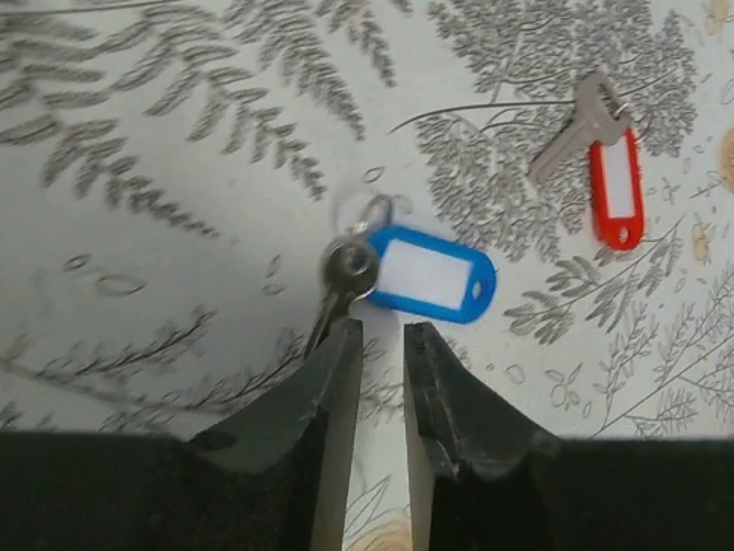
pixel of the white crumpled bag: Not in frame.
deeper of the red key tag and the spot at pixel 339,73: The red key tag.
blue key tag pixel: 430,274
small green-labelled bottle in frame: No.
